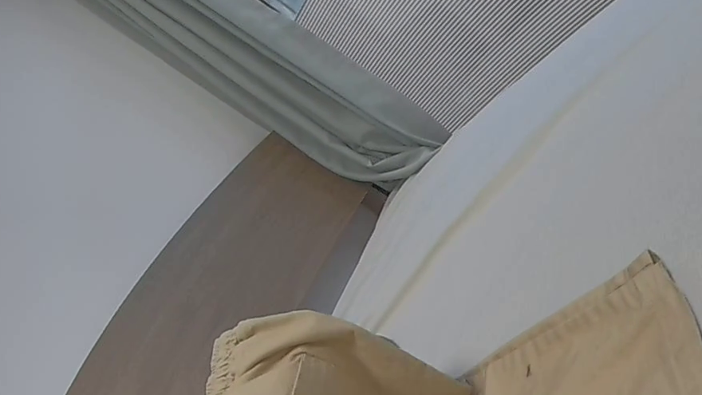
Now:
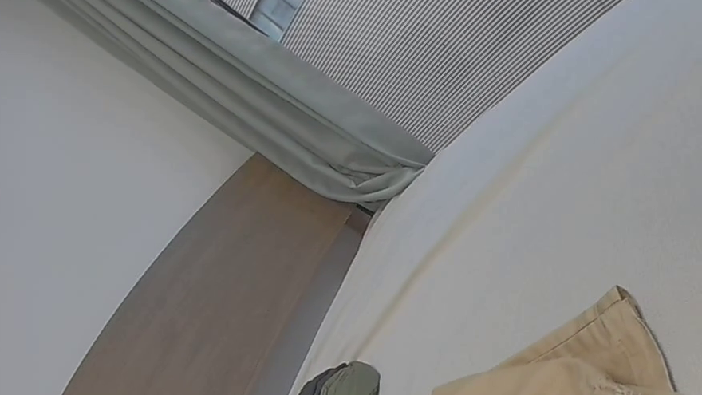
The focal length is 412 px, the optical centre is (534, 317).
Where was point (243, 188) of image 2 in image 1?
[259, 168]
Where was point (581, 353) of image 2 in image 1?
[611, 316]
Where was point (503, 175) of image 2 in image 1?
[523, 150]
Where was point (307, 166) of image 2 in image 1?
[324, 145]
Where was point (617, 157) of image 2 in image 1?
[641, 128]
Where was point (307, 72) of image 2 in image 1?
[323, 51]
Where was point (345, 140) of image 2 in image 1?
[362, 119]
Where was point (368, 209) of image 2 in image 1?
[384, 188]
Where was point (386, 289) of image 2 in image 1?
[405, 265]
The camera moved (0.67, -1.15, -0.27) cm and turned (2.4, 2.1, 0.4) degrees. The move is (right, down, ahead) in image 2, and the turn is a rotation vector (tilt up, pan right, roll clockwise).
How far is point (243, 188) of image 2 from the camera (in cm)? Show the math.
In image 1: (259, 168)
Lens distortion: too large to triangulate
Estimated depth ≈ 107.5 cm
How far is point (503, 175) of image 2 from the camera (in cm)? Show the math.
In image 1: (523, 150)
Lens distortion: small
Without the rotation = (523, 150) rotated by (-2.4, -2.1, -0.4) degrees = (507, 170)
Disparity in y = 170 - 175 = -5 px, too small to triangulate
Estimated depth ≈ 61.8 cm
